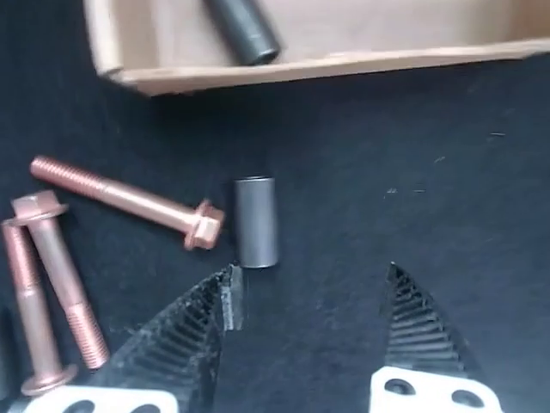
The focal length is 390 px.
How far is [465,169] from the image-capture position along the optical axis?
15.7cm

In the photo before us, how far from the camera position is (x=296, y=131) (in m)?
0.154

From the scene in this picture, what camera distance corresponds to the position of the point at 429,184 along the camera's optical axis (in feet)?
0.520

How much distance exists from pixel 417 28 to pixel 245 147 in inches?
3.06

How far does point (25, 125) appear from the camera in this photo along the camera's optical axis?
15.3 centimetres

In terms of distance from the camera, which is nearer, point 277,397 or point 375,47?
point 375,47

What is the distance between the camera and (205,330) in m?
0.097

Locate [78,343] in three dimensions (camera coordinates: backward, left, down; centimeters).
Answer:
(-16.4, 8.7, 5.8)

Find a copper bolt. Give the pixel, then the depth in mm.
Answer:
(129, 200), 152 mm

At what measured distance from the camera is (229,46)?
0.471ft

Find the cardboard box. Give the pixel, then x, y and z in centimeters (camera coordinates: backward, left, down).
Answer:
(301, 68), at (-11.1, -0.5, -4.0)

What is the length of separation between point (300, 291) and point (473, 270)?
7.4 cm

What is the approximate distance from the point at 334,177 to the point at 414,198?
0.112ft

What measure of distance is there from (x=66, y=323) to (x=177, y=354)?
10.4 cm

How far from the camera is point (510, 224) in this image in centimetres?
16.2

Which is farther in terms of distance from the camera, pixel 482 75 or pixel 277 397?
pixel 277 397

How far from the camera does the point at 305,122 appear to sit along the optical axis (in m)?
0.153

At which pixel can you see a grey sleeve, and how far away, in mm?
(255, 221), 152 mm

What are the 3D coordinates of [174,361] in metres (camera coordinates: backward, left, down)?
(-0.087, 0.024, 0.035)
